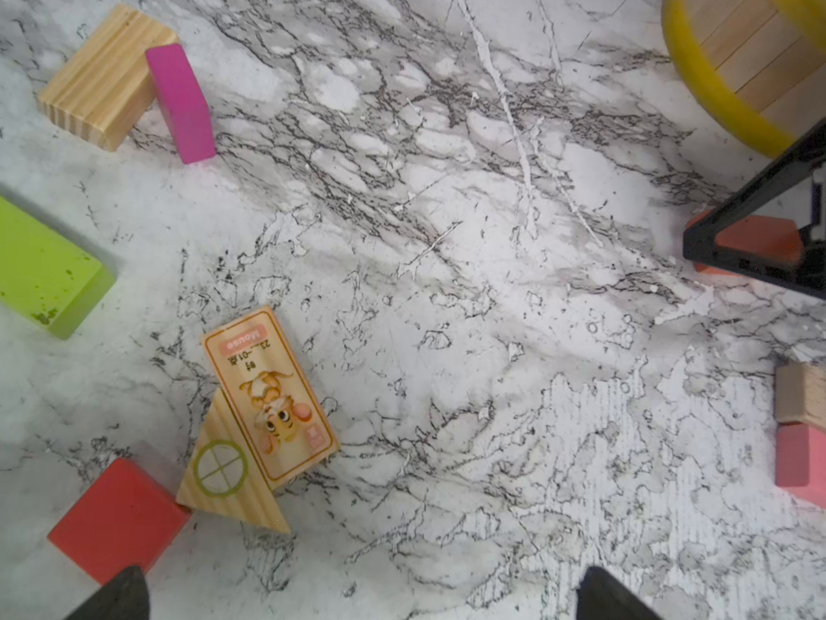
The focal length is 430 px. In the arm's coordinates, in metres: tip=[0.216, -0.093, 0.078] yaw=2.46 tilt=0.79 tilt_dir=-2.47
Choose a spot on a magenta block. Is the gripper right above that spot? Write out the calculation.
Magenta block: at (181, 101)
Spot straight below the gripper: (312, 549)
Error right in the image ≈ -0.060 m
Error up in the image ≈ 0.156 m
Image right, in the arm's axes = (cos(yaw), sin(yaw)) = (cos(2.46), sin(2.46)) = (-0.777, 0.630)
Image up, in the arm's axes = (-sin(yaw), cos(yaw)) = (-0.630, -0.777)
Move = error right * image right + error up * image up = -0.060 * (-0.777, 0.630) + 0.156 * (-0.630, -0.777) = (-0.052, -0.159) m
New position = tip + move = (0.216, -0.093) + (-0.052, -0.159) = (0.164, -0.252) m
Distance to move = sqrt((-0.052)^2 + (-0.159)^2) = 0.167 m
Lined up (within 0.02 m)? 0.167 >= 0.02, so no
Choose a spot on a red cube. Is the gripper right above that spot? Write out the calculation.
Red cube: at (117, 519)
Spot straight below the gripper: (312, 549)
Error right in the image ≈ -0.066 m
Error up in the image ≈ 0.011 m
Image right, in the arm's axes = (cos(yaw), sin(yaw)) = (cos(2.46), sin(2.46)) = (-0.777, 0.630)
Image up, in the arm's axes = (-sin(yaw), cos(yaw)) = (-0.630, -0.777)
Move = error right * image right + error up * image up = -0.066 * (-0.777, 0.630) + 0.011 * (-0.630, -0.777) = (0.044, -0.050) m
New position = tip + move = (0.216, -0.093) + (0.044, -0.050) = (0.260, -0.143) m
Distance to move = sqrt(0.044^2 + (-0.050)^2) = 0.067 m
Lined up (within 0.02 m)? 0.067 >= 0.02, so no
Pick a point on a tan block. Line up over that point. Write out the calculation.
Tan block: at (100, 75)
Spot straight below the gripper: (312, 549)
Error right in the image ≈ -0.097 m
Error up in the image ≈ 0.178 m
Image right, in the arm's axes = (cos(yaw), sin(yaw)) = (cos(2.46), sin(2.46)) = (-0.777, 0.630)
Image up, in the arm's axes = (-sin(yaw), cos(yaw)) = (-0.630, -0.777)
Move = error right * image right + error up * image up = -0.097 * (-0.777, 0.630) + 0.178 * (-0.630, -0.777) = (-0.037, -0.199) m
New position = tip + move = (0.216, -0.093) + (-0.037, -0.199) = (0.179, -0.292) m
Distance to move = sqrt((-0.037)^2 + (-0.199)^2) = 0.202 m
Already lined up (within 0.02 m)? 0.202 >= 0.02, so no
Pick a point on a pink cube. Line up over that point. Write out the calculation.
Pink cube: at (817, 466)
Spot straight below the gripper: (312, 549)
Error right in the image ≈ 0.235 m
Error up in the image ≈ 0.029 m
Image right, in the arm's axes = (cos(yaw), sin(yaw)) = (cos(2.46), sin(2.46)) = (-0.777, 0.630)
Image up, in the arm's axes = (-sin(yaw), cos(yaw)) = (-0.630, -0.777)
Move = error right * image right + error up * image up = 0.235 * (-0.777, 0.630) + 0.029 * (-0.630, -0.777) = (-0.201, 0.126) m
New position = tip + move = (0.216, -0.093) + (-0.201, 0.126) = (0.015, 0.033) m
Distance to move = sqrt((-0.201)^2 + 0.126^2) = 0.237 m
Already lined up (within 0.02 m)? 0.237 >= 0.02, so no
